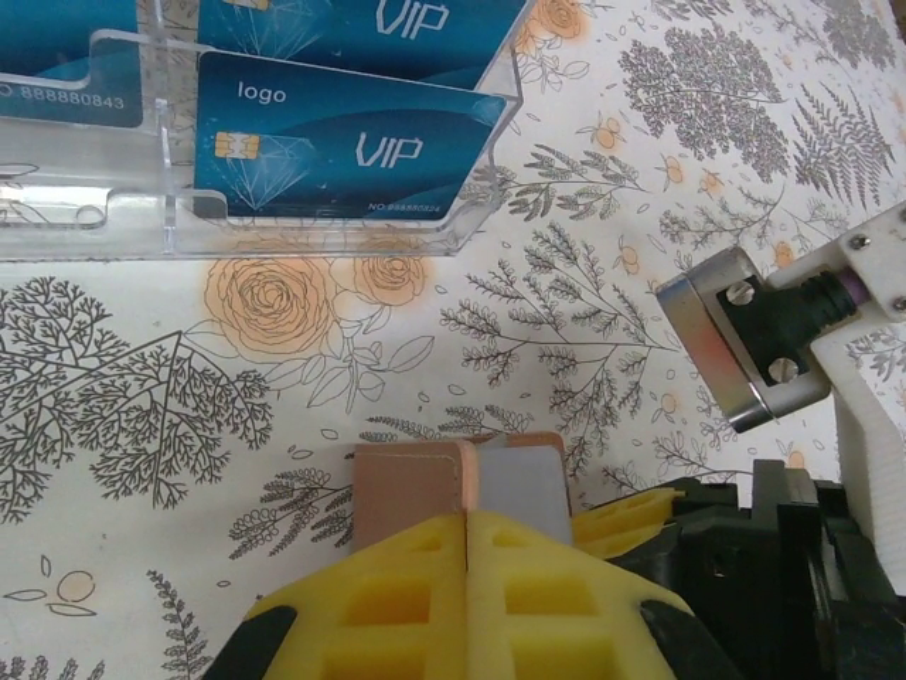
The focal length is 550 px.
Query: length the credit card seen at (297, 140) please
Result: ~85 millimetres
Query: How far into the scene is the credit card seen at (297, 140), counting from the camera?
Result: ~152 millimetres
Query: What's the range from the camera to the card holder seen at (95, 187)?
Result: ~154 millimetres
